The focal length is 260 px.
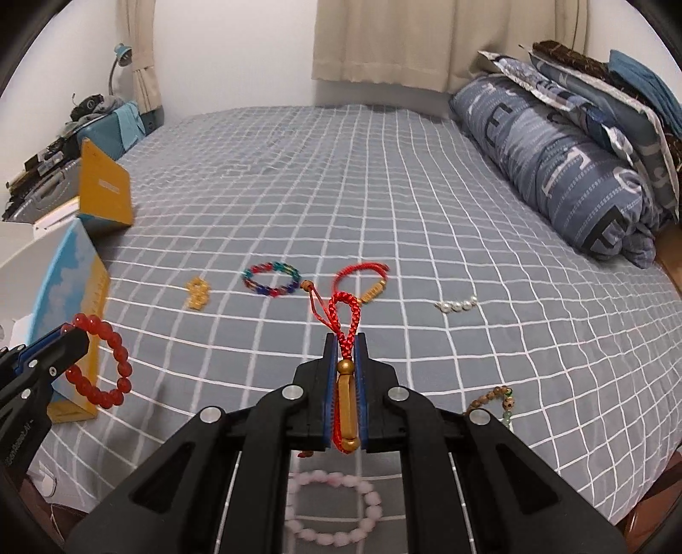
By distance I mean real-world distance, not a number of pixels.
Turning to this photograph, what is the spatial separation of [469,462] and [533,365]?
0.258 m

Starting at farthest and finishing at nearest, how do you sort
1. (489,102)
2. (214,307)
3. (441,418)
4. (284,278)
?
(489,102) → (284,278) → (214,307) → (441,418)

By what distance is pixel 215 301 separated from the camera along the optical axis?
274 millimetres

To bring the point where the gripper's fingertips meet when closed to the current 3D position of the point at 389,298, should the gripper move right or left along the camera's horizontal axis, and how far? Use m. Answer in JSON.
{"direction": "right", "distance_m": 0.045}

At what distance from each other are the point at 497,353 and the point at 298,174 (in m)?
0.528

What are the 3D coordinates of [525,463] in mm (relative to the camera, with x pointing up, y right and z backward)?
(-44, 42, -39)

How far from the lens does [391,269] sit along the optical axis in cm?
33.1

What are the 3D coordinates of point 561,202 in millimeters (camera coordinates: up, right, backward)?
(160, 453, -406)

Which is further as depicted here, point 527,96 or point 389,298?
point 527,96

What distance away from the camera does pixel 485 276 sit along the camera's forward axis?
1.069 feet

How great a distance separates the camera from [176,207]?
0.445m

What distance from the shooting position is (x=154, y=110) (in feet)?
2.879

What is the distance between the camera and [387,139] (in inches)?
30.28

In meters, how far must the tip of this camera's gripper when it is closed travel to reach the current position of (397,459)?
0.124

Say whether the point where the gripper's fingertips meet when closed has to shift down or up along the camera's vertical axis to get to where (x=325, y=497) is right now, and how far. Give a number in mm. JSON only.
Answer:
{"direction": "down", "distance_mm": 130}

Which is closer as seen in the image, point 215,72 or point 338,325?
point 338,325

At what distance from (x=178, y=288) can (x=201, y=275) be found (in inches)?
1.44

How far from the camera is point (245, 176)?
55.6cm

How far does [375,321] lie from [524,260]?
27.5cm

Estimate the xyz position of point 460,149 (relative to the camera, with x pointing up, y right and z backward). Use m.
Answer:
(0.439, 0.383, -0.765)

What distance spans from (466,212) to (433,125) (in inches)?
24.49

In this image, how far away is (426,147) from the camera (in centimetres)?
75.0

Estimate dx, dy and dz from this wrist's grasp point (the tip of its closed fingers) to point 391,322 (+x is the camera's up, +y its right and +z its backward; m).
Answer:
(-0.011, 0.044, -0.141)

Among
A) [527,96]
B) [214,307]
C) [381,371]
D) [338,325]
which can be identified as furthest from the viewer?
[527,96]

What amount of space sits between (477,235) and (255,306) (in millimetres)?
363

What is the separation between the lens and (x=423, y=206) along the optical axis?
1.569 feet

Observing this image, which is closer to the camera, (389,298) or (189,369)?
(189,369)
